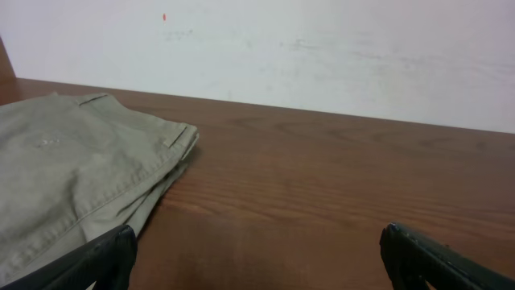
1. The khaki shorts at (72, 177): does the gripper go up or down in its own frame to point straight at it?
down
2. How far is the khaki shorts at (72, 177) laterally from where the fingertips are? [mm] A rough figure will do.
187 mm to the left
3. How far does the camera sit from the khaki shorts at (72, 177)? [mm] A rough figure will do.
259 mm
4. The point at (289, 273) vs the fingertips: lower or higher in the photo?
lower
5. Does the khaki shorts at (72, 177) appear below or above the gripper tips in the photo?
above
